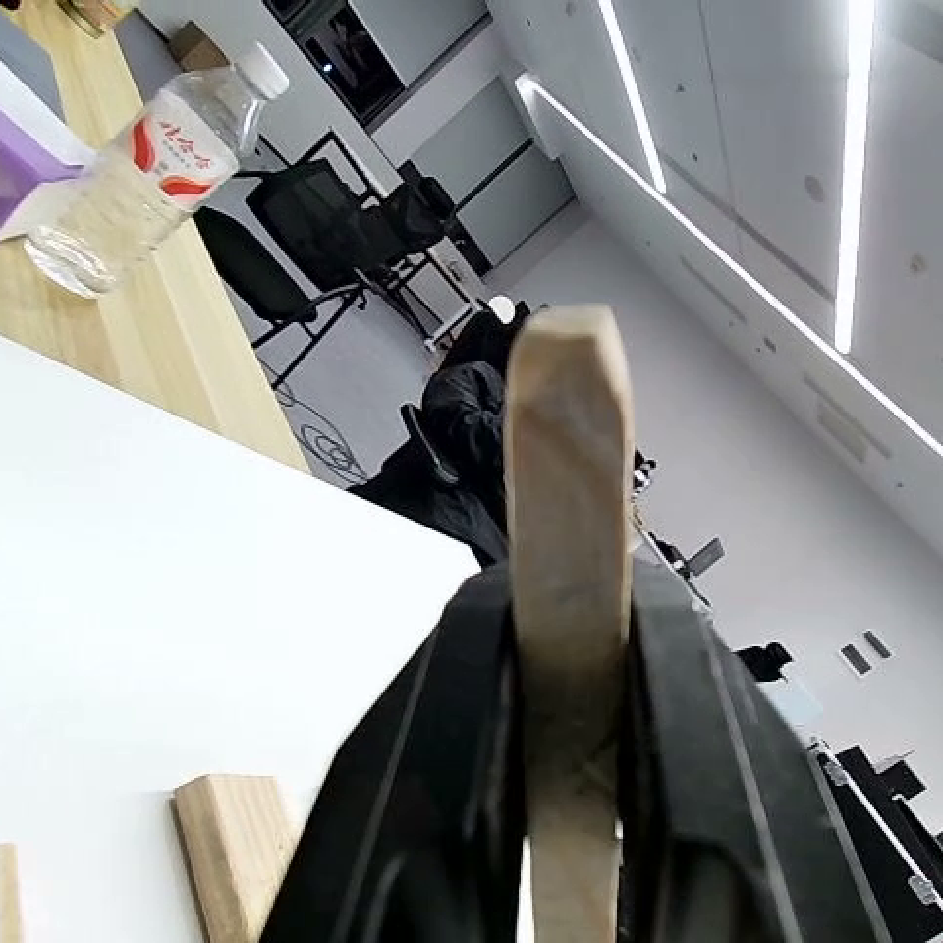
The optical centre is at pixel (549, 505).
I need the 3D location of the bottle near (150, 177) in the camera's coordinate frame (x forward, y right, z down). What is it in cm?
(41.9, -28.9, -24.1)
